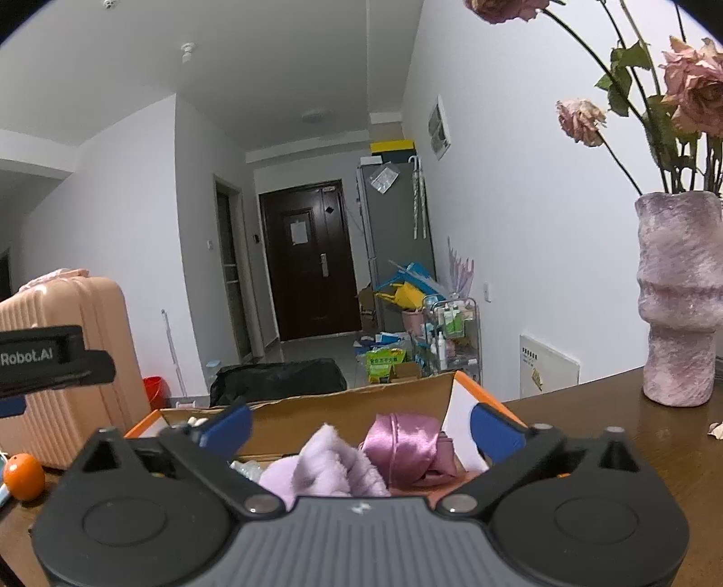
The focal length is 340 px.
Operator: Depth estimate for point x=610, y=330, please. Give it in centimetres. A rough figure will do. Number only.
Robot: 68
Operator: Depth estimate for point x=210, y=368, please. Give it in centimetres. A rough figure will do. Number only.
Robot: 262
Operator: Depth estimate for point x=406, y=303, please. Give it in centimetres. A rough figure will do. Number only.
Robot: 247
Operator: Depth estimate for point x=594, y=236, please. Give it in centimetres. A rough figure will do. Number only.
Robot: 69
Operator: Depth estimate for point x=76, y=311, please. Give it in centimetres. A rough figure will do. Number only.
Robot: 27
